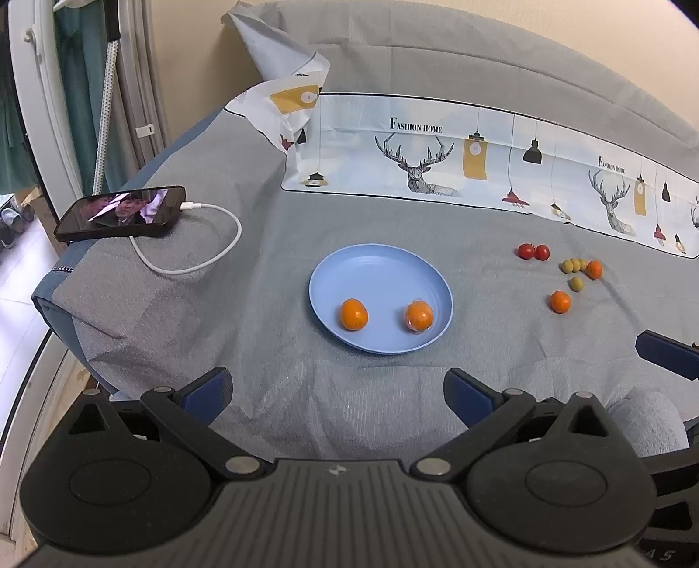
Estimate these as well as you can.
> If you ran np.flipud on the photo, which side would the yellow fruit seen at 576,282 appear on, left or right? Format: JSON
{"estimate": "right"}
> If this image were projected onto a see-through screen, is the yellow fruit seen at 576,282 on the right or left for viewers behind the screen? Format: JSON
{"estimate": "left"}
